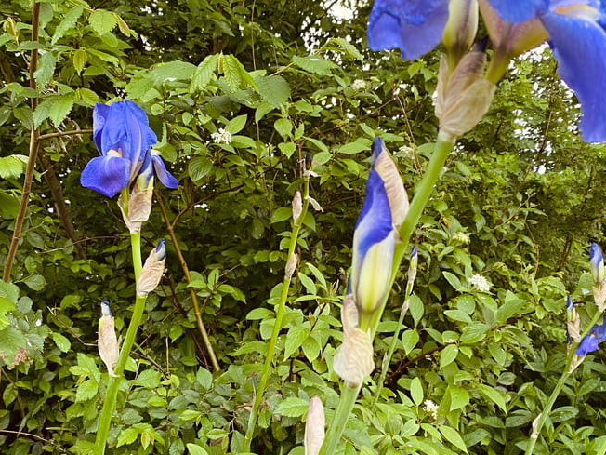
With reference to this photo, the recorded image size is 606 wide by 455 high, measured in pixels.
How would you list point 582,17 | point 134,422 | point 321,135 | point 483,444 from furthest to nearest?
point 321,135 → point 483,444 → point 134,422 → point 582,17

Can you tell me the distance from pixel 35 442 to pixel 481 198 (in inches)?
71.7

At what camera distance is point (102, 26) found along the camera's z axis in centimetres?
87

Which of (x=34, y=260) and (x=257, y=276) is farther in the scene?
(x=257, y=276)

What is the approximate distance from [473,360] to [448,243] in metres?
0.41

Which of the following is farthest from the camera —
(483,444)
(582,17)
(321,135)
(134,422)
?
(321,135)

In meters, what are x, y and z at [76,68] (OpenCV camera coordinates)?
(-0.48, -0.33, 0.96)

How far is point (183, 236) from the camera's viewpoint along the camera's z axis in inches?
73.6

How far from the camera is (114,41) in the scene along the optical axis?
3.43 feet

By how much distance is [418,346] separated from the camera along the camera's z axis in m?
1.63

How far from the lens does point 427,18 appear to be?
277 millimetres

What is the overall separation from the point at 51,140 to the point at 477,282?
1.30 m

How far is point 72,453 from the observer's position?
4.46 feet

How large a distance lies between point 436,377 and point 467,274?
1.07ft

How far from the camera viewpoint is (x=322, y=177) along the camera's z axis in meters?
1.43

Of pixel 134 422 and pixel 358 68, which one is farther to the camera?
pixel 358 68

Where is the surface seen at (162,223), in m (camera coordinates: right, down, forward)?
(-0.53, -0.01, 1.73)

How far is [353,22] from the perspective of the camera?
2196mm

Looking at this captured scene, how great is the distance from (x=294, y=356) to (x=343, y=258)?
0.56 meters

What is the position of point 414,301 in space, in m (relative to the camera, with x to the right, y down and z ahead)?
(0.29, 0.19, 1.21)

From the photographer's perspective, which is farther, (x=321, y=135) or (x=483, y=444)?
(x=321, y=135)

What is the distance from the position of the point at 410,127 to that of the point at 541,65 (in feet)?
2.56

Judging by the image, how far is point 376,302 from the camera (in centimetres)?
31
